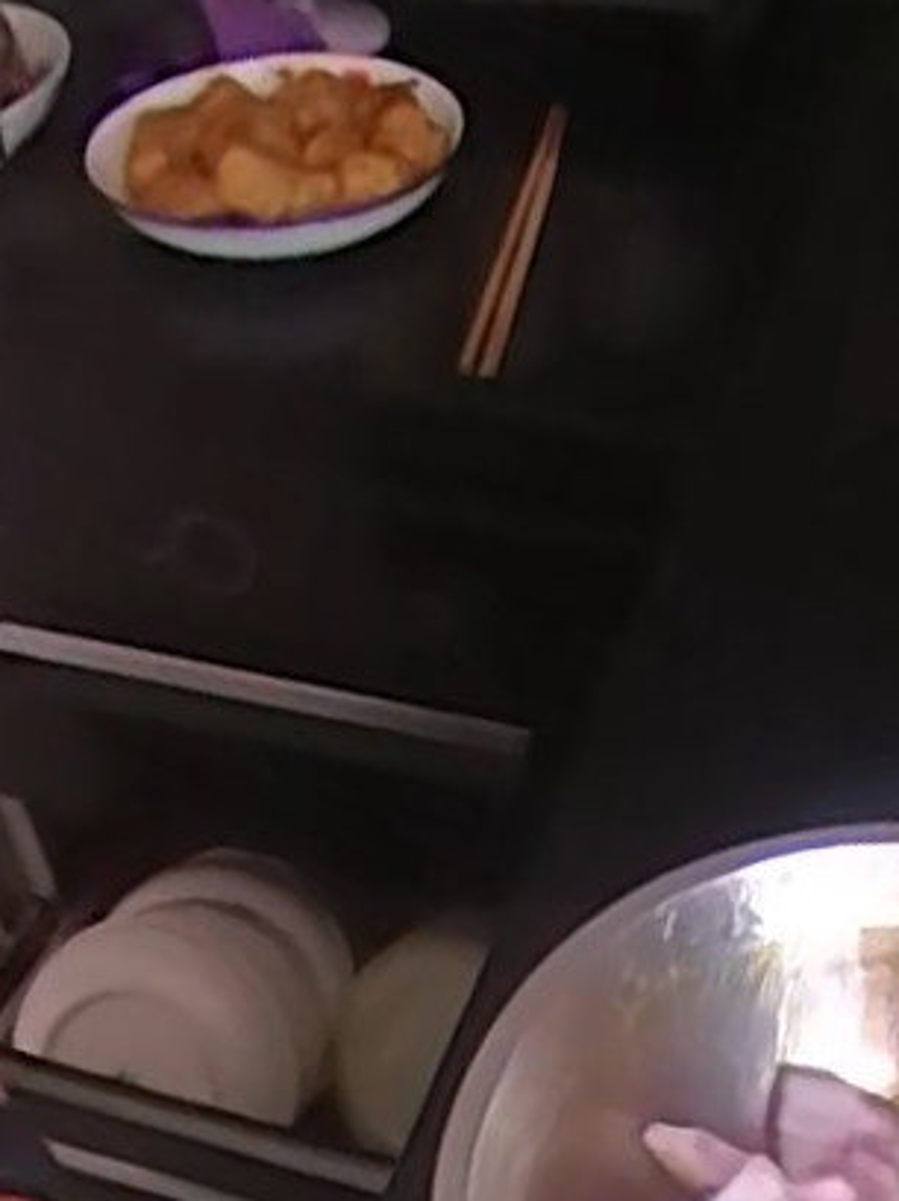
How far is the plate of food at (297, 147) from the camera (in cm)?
87.2
